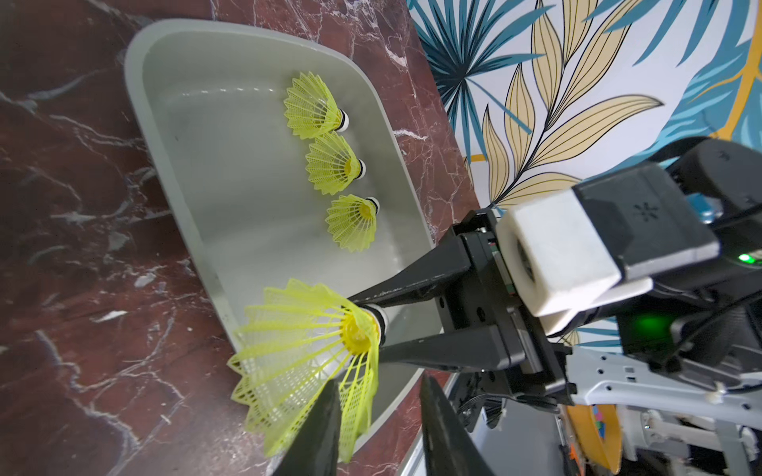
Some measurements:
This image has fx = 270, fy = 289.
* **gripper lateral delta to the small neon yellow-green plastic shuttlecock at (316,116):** 3 inches left
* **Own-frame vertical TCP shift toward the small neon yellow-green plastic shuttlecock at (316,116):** Up
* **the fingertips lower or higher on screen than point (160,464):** Higher
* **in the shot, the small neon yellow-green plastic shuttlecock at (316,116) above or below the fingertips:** Above
